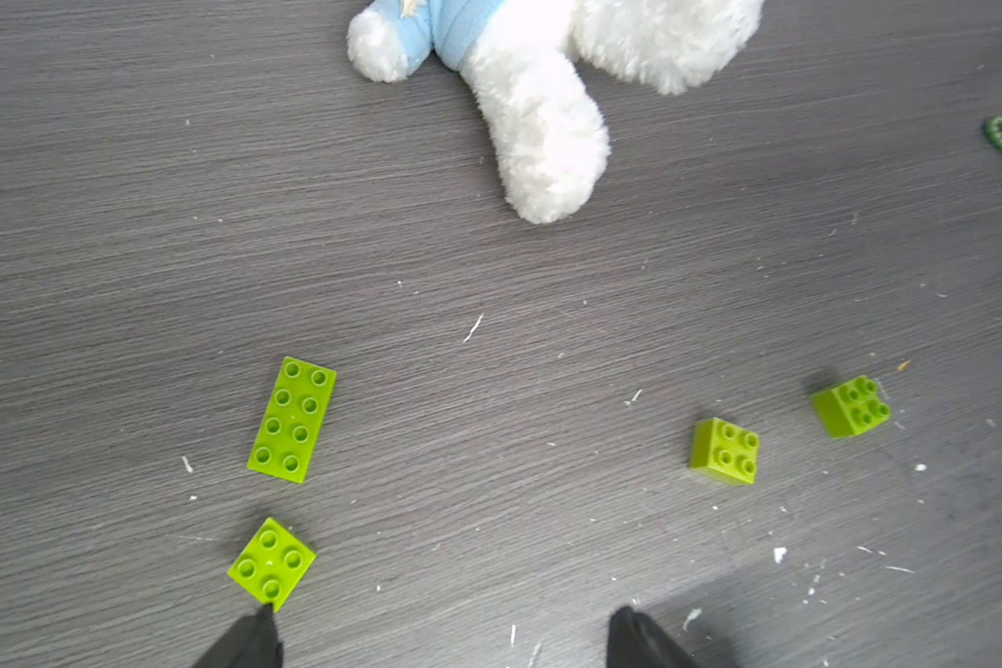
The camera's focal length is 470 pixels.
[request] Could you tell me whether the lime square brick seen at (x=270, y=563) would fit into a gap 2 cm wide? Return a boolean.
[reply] False
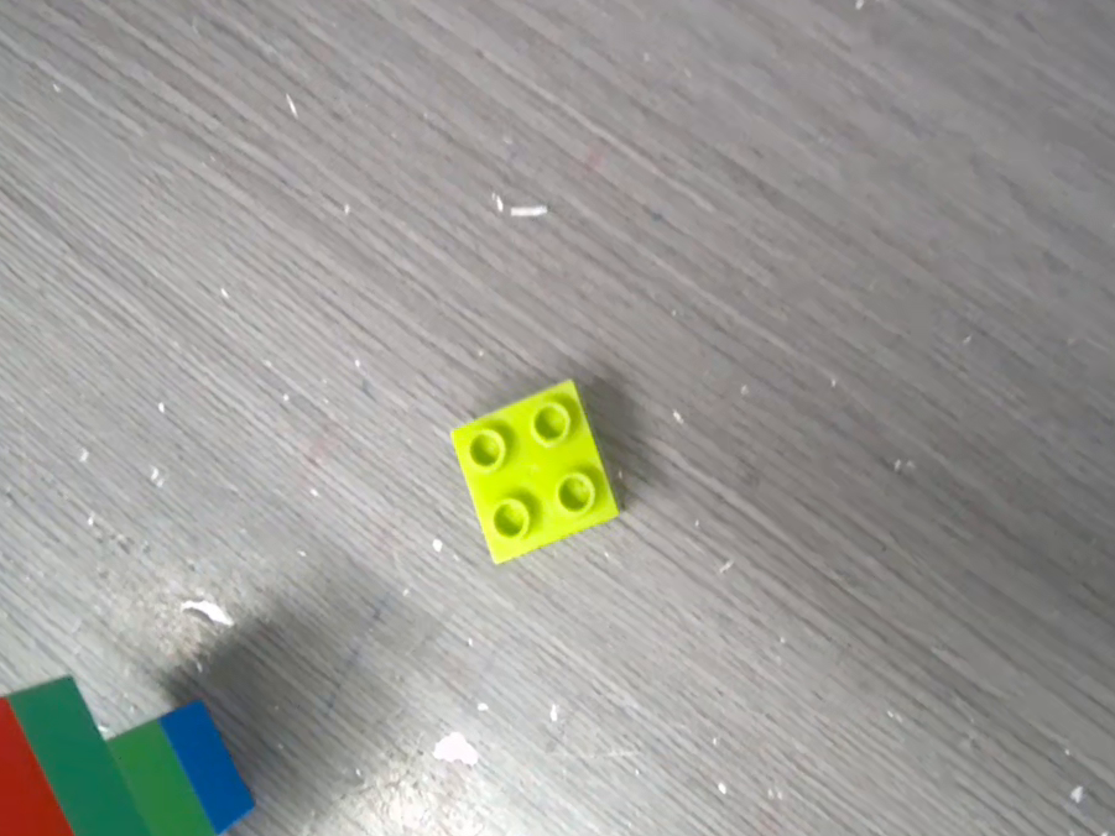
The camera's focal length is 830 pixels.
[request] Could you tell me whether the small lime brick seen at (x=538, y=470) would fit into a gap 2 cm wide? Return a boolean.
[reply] False
